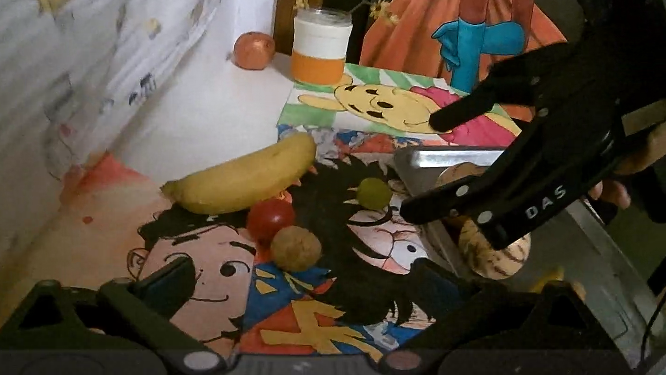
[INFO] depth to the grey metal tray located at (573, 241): 9.6 in
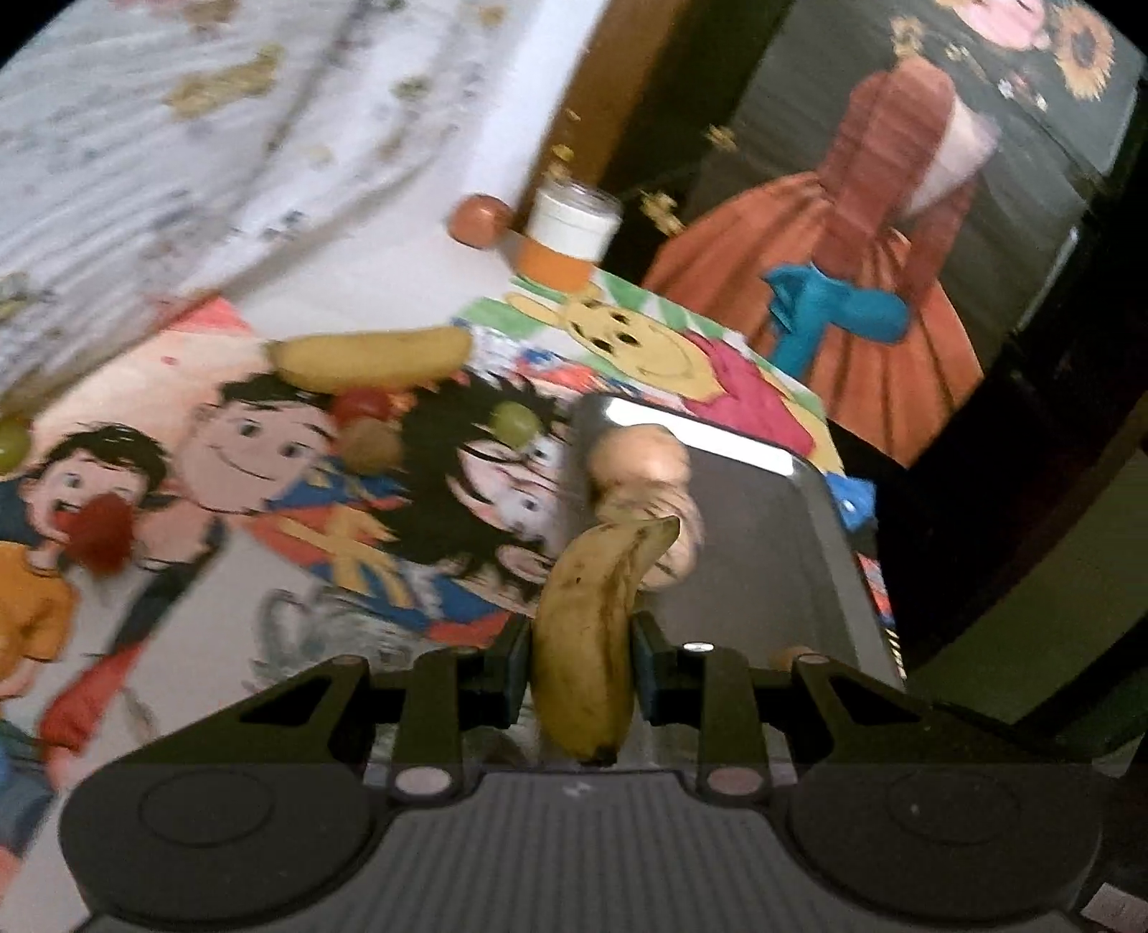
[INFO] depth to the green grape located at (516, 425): 11.5 in
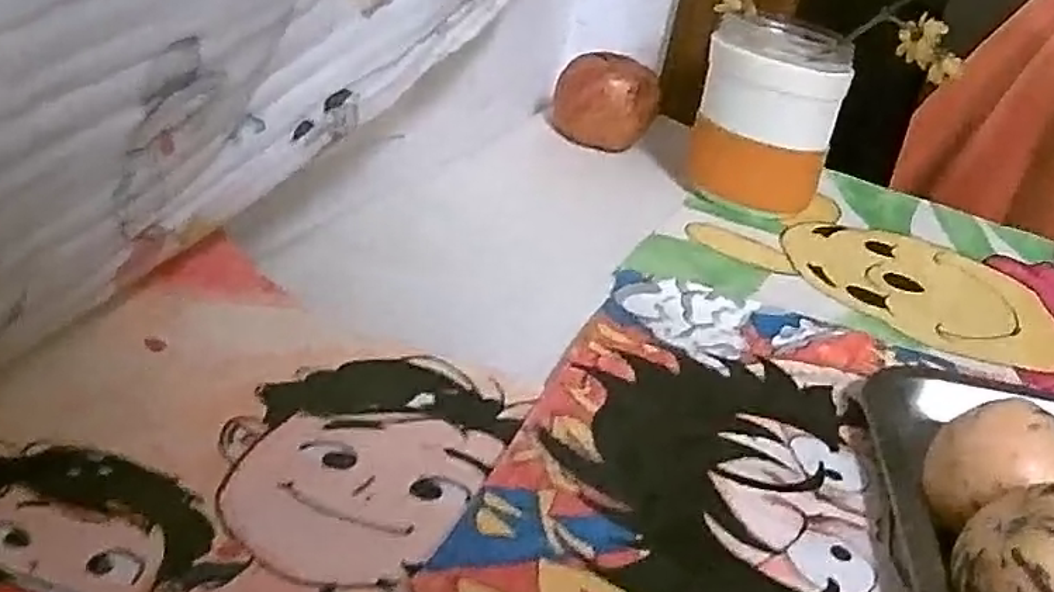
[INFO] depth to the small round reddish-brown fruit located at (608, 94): 23.7 in
